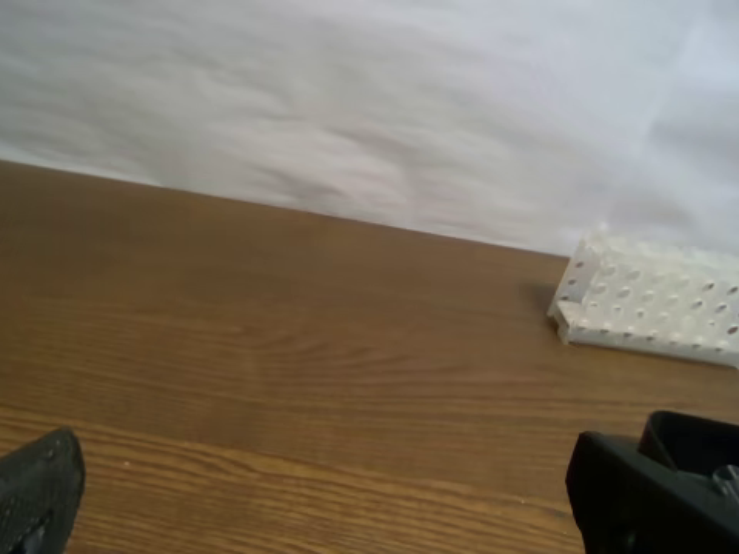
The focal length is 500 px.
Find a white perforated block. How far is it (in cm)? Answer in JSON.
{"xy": [656, 299], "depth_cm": 44.3}
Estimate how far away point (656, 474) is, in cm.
7.6
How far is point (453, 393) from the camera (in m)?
0.382
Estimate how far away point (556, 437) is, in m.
0.356
